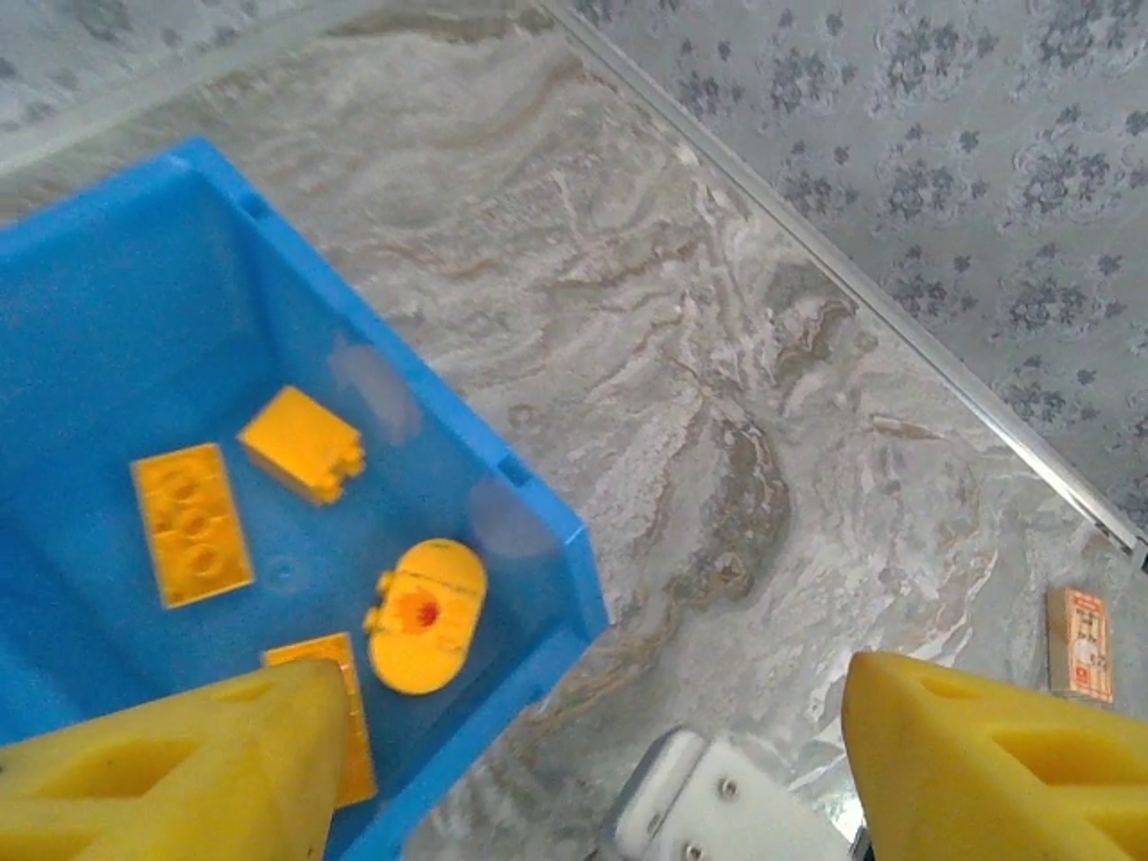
How wide must the gripper open to fit around the rounded yellow lego seen at (420,632), in cm? Roughly is fine.
4 cm.
i need the depth for the yellow brick seen at (198,546)
[1] 138 cm
[2] 303 cm
[3] 63 cm
[4] 29 cm
[4] 29 cm
How long is the yellow brick seen at (198,546) in reality?
[1] 9 cm
[2] 6 cm
[2] 6 cm
how long is the rounded yellow lego seen at (420,632)
[1] 3 cm
[2] 6 cm
[2] 6 cm
